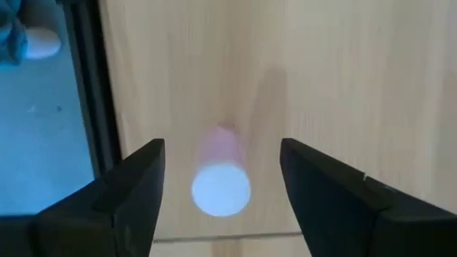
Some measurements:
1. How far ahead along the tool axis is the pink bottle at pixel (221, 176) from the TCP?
1.4cm
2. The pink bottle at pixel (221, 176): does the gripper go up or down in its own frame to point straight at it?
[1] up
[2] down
2
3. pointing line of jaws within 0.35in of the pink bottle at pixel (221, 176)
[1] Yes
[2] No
2
